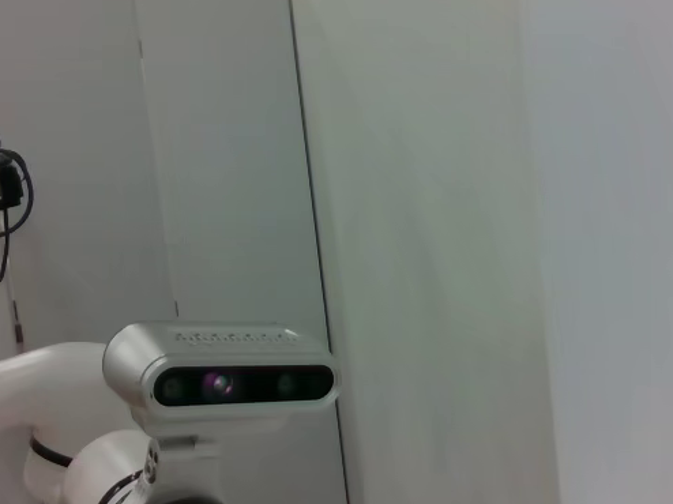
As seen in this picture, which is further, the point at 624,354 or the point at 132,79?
the point at 132,79

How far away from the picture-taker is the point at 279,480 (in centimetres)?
197.9

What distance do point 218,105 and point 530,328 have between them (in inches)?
41.70

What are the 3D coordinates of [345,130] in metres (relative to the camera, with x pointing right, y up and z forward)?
(0.019, 0.254, 1.728)

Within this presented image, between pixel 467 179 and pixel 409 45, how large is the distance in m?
0.287

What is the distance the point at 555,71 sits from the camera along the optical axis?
2.331 feet

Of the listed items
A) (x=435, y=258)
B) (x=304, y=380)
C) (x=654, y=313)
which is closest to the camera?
(x=304, y=380)

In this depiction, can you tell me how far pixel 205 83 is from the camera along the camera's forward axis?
75.82 inches

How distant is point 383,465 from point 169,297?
24.15 inches

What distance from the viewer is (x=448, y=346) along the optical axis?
139.1 centimetres

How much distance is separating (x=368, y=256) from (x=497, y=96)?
0.601 m

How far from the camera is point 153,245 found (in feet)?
6.207

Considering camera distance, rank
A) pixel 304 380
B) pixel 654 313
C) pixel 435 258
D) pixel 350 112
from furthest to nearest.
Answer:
pixel 350 112 → pixel 435 258 → pixel 654 313 → pixel 304 380

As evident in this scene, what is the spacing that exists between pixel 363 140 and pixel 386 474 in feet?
2.328

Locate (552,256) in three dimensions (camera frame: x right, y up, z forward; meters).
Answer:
(0.197, -0.004, 0.746)

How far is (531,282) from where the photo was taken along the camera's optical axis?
112.0cm

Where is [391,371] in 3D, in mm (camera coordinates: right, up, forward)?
(111, -241, 1652)

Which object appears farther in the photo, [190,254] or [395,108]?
[190,254]

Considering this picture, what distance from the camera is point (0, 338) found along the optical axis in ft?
5.891

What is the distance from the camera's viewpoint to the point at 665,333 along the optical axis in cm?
61.0

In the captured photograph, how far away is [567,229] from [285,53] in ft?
4.467

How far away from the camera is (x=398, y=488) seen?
66.76 inches

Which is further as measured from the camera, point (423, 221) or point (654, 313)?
point (423, 221)
